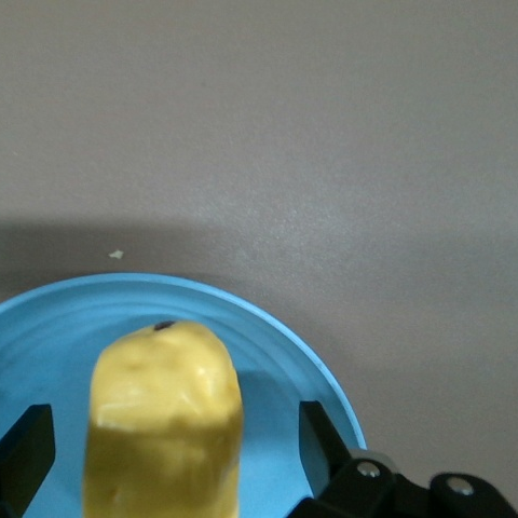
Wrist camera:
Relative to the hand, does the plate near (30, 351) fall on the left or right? Should be left.
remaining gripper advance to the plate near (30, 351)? 0.9 cm or so.
